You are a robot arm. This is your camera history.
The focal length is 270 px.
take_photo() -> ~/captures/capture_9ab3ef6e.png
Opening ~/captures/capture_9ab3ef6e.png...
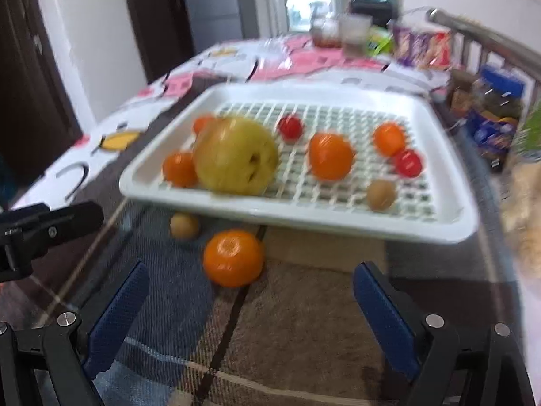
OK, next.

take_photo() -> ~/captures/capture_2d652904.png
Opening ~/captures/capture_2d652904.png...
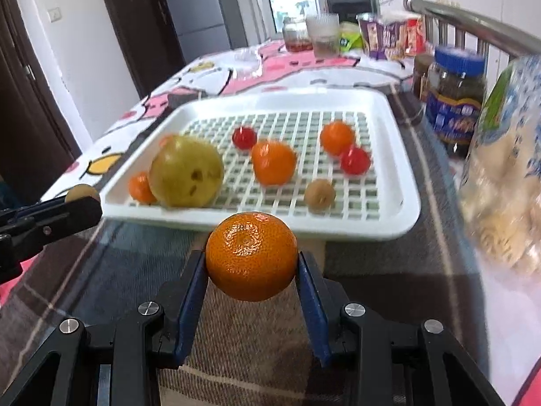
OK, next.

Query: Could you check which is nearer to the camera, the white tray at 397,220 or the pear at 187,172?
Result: The white tray
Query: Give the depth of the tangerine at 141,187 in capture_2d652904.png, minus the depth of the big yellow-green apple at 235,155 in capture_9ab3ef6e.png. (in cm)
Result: 7.0 centimetres
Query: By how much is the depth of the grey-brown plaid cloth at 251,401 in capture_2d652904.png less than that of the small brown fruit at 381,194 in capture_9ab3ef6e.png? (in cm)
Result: 6.4 centimetres
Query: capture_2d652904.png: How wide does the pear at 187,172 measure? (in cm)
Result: ~6.9 centimetres
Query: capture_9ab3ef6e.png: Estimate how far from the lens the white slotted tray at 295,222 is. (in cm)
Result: ~18.0 centimetres
